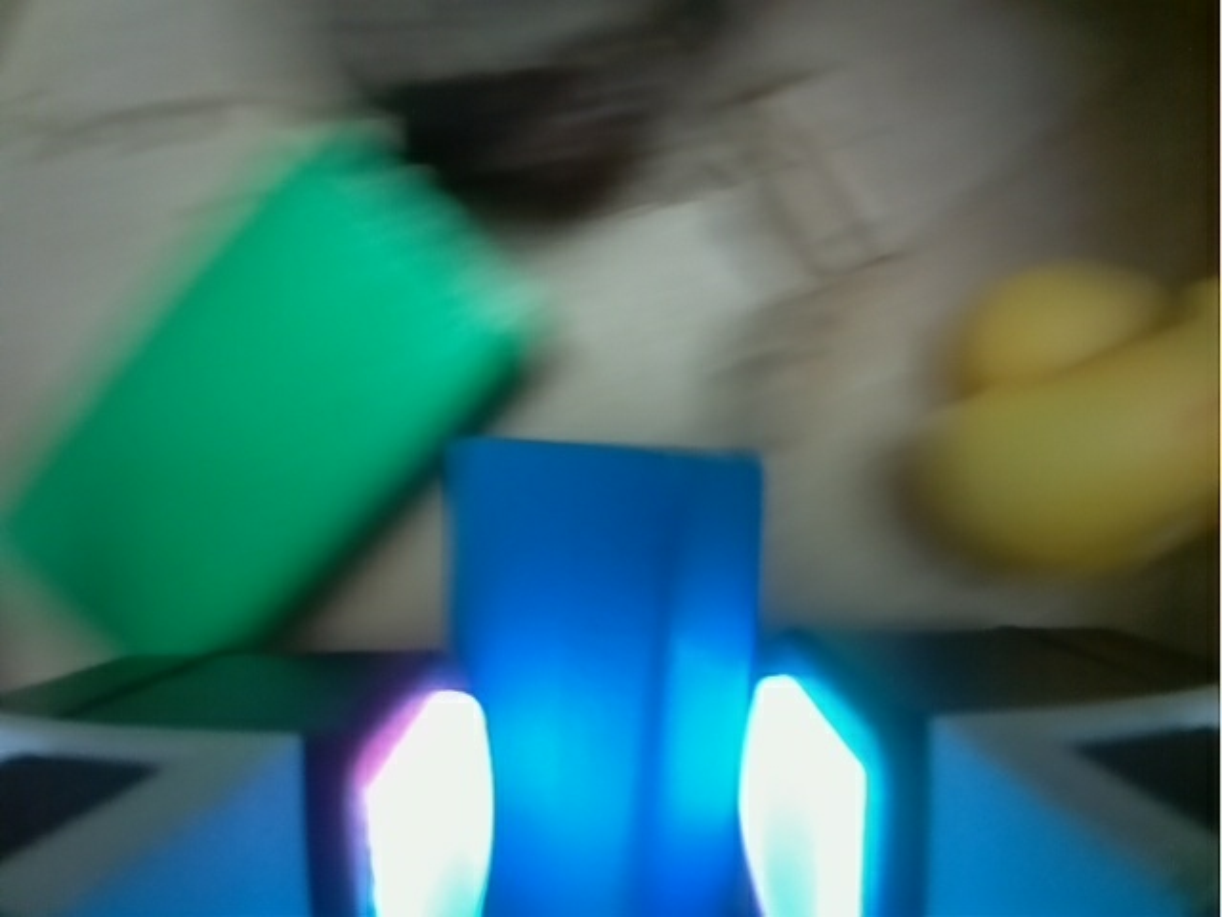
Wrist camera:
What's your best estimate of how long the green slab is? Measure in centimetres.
approx. 6.5cm
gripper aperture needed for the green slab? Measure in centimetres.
approx. 3.2cm
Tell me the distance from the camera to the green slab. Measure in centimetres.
approx. 6.7cm
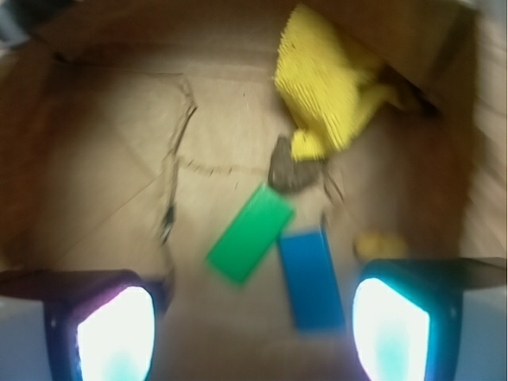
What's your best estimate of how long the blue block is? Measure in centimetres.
approx. 6.7cm
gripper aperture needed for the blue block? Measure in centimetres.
approx. 3.2cm
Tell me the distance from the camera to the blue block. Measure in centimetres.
approx. 16.8cm
